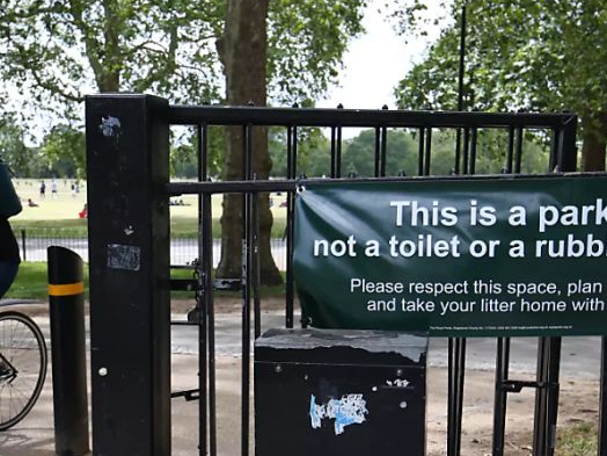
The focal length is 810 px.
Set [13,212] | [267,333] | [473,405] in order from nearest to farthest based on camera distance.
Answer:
[267,333], [13,212], [473,405]

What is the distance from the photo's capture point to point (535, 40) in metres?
17.7

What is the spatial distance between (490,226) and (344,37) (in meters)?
22.0

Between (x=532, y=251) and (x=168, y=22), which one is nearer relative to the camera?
(x=532, y=251)

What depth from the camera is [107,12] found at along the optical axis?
19.3m

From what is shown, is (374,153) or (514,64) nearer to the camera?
(374,153)

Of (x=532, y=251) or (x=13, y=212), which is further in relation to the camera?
(x=13, y=212)

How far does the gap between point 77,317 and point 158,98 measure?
2060 millimetres

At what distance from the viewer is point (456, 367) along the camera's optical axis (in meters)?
3.17

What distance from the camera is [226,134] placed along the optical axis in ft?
45.6

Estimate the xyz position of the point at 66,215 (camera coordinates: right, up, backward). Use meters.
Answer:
(-15.79, 0.85, -53.50)

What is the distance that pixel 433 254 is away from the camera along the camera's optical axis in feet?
9.22

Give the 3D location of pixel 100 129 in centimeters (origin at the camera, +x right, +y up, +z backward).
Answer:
(-70, 34, -275)

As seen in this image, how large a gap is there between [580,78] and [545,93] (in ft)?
2.49

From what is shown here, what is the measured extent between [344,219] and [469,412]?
321 cm

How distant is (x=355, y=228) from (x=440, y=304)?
1.31ft

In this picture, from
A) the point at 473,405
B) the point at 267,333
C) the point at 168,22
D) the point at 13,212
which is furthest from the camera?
the point at 168,22

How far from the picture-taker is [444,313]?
9.32 feet

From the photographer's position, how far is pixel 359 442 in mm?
2578

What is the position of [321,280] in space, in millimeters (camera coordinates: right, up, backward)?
(63, -184, -2868)

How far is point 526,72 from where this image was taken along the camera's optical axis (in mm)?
17177

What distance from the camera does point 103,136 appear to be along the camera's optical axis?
2.76 meters

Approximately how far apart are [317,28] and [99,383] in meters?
19.0
